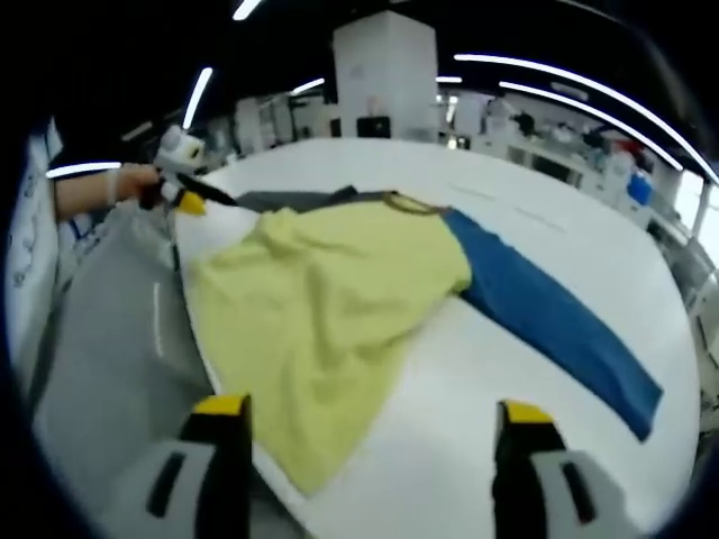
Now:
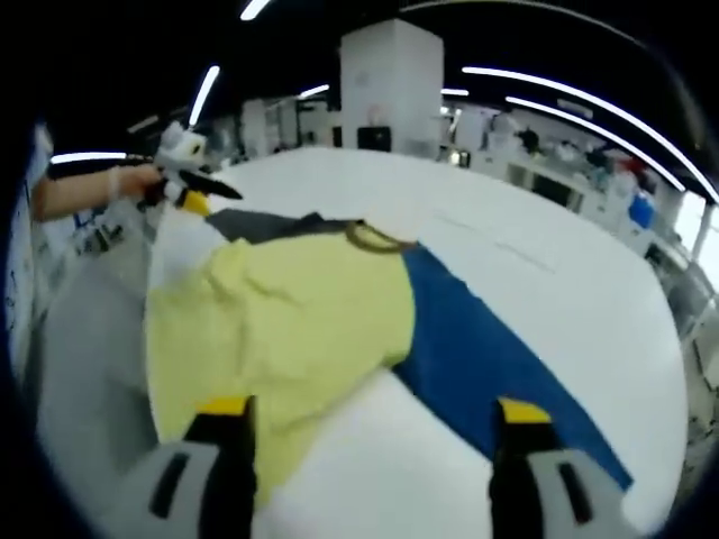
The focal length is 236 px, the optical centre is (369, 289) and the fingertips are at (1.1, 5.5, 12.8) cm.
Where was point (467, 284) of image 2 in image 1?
[500, 236]
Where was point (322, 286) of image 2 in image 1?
[379, 239]
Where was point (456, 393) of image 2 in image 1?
[514, 312]
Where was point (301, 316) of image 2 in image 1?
[364, 263]
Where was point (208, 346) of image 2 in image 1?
[275, 296]
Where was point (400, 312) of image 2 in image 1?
[452, 256]
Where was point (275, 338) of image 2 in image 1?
[349, 279]
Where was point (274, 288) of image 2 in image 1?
[332, 243]
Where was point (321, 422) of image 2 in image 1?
[412, 340]
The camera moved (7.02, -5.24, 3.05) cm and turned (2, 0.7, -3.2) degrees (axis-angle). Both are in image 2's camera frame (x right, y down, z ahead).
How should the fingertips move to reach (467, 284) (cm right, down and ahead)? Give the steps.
Match in image 1: (500, 236)
Lens distortion: too large to triangulate
Depth by eye ≈ 29.2 cm
Right of the camera ≈ 12.8 cm
Down from the camera ≈ -0.6 cm
From the fingertips = (right, down, depth) - fingertips = (12.8, -0.6, 29.2) - (1.1, 5.5, 12.8) = (11.7, -6.1, 16.4) cm
Would closing now pinch that exact spot? no
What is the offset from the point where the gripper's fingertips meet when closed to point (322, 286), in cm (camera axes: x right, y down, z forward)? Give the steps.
Match in image 1: (379, 239)
Lens distortion: small
Corrected for the turn = (379, 239) rotated by (-2, -0.7, 3.2) degrees = (379, 248)
Shift in x = 379 - 322 = 57 px
Pixels from centre = 379 - 369 = 10 px
Depth = (focal length * move right - pixels from centre * move ahead) / shift = (236 * 7.02 - 10 * 3.05) / 57 = (1656.72 - 30.5) / 57 = 1626.22 / 57 = 28.5 cm
Right of the camera = (x - centre x) * depth / focal length = (322 - 369) * 28.5 / 236 = -5.7 cm
Down from the camera = (y - centre y) * depth / focal length = (286 - 289) * 28.5 / 236 = -0.4 cm
From the fingertips = (right, down, depth) - fingertips = (-5.7, -0.4, 28.5) - (1.1, 5.5, 12.8) = (-6.8, -5.9, 15.7) cm
Would closing now pinch that exact spot? no
